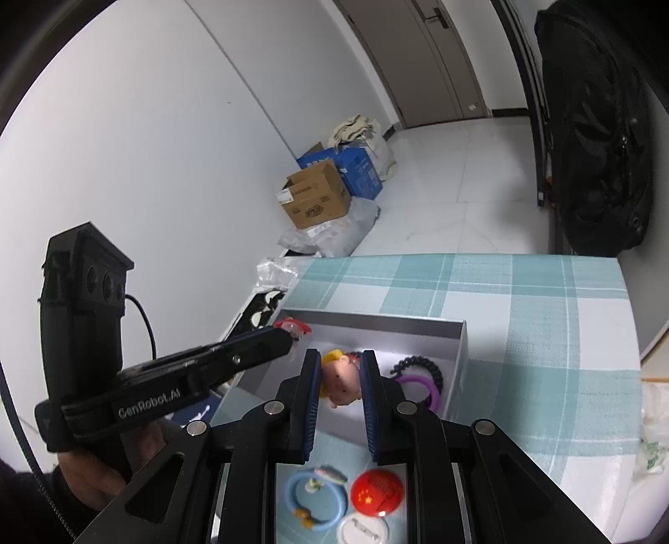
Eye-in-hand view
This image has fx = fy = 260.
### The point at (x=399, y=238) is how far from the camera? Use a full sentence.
The camera's distance to the point at (x=399, y=238) comes out to 1038 mm.

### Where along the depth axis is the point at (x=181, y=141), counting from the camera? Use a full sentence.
The range from the camera to the point at (x=181, y=141) is 739 mm.

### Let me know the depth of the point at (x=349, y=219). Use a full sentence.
The image puts the point at (x=349, y=219) at a depth of 1082 mm.

